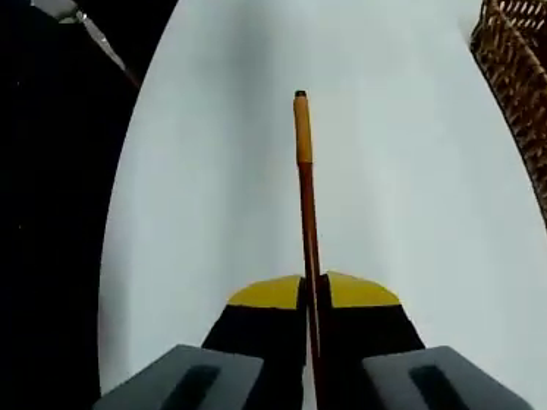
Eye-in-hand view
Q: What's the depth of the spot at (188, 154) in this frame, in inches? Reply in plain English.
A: Relative to the camera, the spot at (188, 154) sits at a depth of 7.6 in.
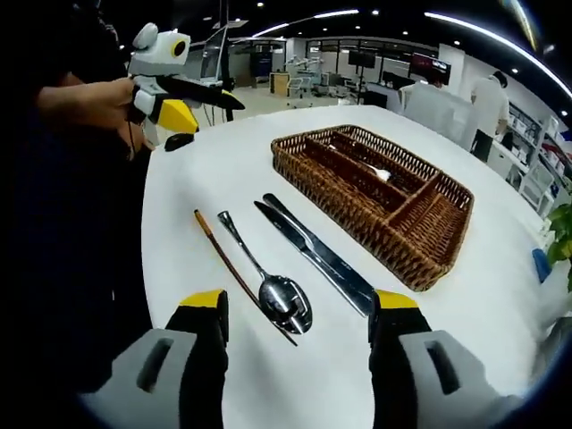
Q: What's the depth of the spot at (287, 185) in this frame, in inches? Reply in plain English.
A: Relative to the camera, the spot at (287, 185) sits at a depth of 12.9 in.
